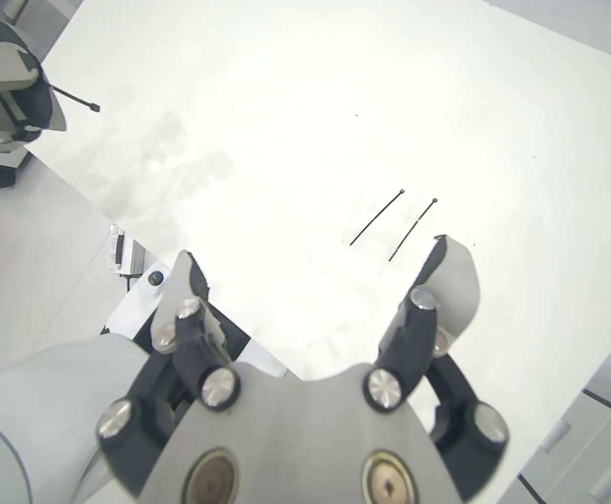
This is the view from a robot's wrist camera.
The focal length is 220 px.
The distance from the camera to the spot at pixel (x=342, y=91) is 326 mm.
The distance from the camera to the spot at pixel (x=251, y=76) is 346 mm.
The distance from the camera to the spot at pixel (x=319, y=138) is 329 mm.
The distance from the camera to the spot at pixel (x=73, y=251) is 1178 mm.
The distance from the camera to the spot at pixel (x=431, y=68) is 308 mm.
The distance from the camera to the spot at pixel (x=441, y=174) is 302 mm.
The distance from the camera to the spot at pixel (x=270, y=282) is 325 mm.
